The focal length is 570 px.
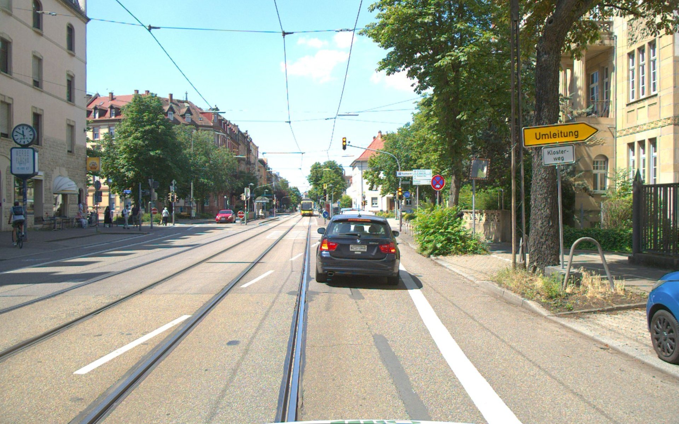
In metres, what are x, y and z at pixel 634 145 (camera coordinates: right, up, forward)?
(13.28, 2.78, 26.17)

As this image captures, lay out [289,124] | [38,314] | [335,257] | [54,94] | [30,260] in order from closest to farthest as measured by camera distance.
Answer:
[38,314], [335,257], [30,260], [289,124], [54,94]

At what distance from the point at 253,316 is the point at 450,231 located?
13.1 meters

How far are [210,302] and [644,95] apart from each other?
23034 millimetres

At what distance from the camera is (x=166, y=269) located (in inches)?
590

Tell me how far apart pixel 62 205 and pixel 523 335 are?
1572 inches

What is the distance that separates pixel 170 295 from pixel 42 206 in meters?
31.2

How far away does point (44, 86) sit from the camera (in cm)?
3717

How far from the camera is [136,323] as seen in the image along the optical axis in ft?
25.3

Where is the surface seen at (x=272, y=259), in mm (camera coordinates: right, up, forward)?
(-2258, -1514, 17768)

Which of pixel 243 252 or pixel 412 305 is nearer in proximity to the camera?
pixel 412 305

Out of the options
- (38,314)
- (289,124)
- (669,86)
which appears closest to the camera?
(38,314)

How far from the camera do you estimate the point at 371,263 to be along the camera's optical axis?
36.8 feet

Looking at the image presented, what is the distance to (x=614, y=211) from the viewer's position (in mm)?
24866

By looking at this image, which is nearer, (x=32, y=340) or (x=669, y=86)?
(x=32, y=340)

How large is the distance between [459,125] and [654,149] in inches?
389

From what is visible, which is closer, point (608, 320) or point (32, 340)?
point (32, 340)

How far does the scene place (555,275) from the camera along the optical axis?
10099 millimetres

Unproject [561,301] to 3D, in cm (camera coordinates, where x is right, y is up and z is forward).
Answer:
(367, -150, 968)

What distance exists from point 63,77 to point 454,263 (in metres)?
33.7

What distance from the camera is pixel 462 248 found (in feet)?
66.2

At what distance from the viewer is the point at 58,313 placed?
8.62m

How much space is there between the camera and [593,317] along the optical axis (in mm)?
8852
